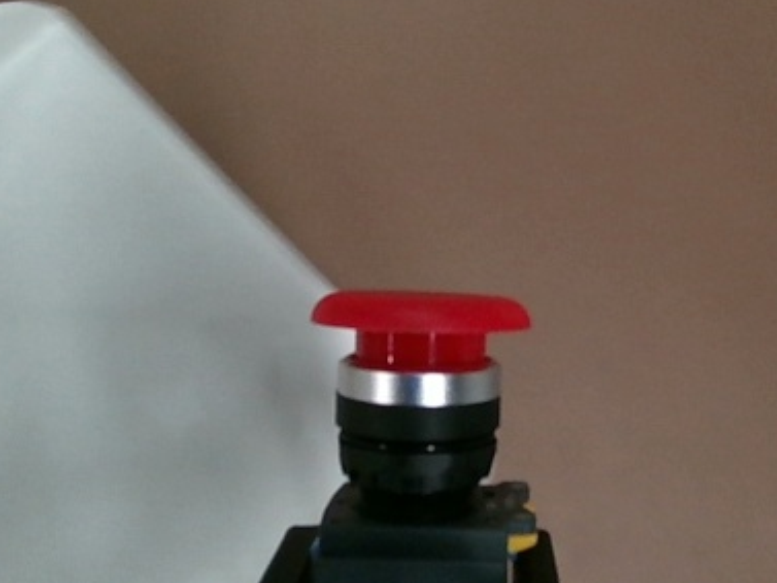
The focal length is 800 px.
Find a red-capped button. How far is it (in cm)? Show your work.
Position in the image: (409, 330)
Opposite edges: (418, 372), (421, 294)
Size in the image = sqrt((421 - 418)**2 + (372 - 294)**2) = 78 px
Real size ~ 1.4 cm
Distance from the camera = focal length * real size / size in the image = 800 * 1.4 / 78 = 14.4 cm
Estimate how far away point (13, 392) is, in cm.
29.8
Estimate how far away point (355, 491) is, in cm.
14.4
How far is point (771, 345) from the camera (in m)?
0.480
